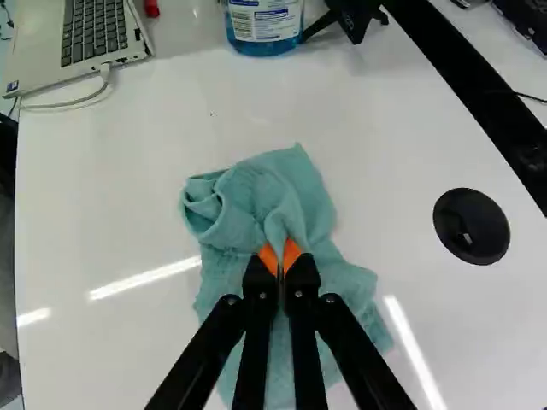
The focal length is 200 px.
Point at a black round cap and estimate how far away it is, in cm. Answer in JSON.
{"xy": [470, 226], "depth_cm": 22.7}
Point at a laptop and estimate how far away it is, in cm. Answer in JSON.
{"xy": [94, 29], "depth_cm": 30.3}
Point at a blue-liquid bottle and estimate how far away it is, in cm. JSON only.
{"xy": [264, 26], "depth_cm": 26.5}
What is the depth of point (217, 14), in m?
0.334
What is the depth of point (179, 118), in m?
0.271
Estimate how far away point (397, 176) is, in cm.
24.8
